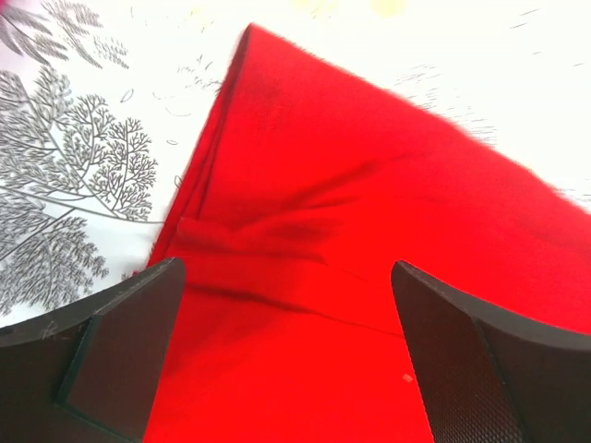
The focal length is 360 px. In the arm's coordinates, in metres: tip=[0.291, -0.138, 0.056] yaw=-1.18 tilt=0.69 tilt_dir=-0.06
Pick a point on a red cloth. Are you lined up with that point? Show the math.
Red cloth: at (320, 180)
Spot straight below the gripper: (259, 240)
Offset right in the picture ≈ 0.033 m
Offset up in the picture ≈ 0.030 m
Picture right, in the arm's axes = (cos(yaw), sin(yaw)) = (cos(-1.18), sin(-1.18)) = (0.381, -0.925)
Picture up, in the arm's axes = (-sin(yaw), cos(yaw)) = (0.925, 0.381)
Move = offset right × picture right + offset up × picture up = 0.033 × (0.381, -0.925) + 0.030 × (0.925, 0.381) = (0.040, -0.019) m
New position = tip + move = (0.291, -0.138) + (0.040, -0.019) = (0.331, -0.157) m
Length of the move = √(0.040² + (-0.019)²) = 0.044 m
Lined up (within 0.02 m)? 0.044 ≥ 0.02, so no
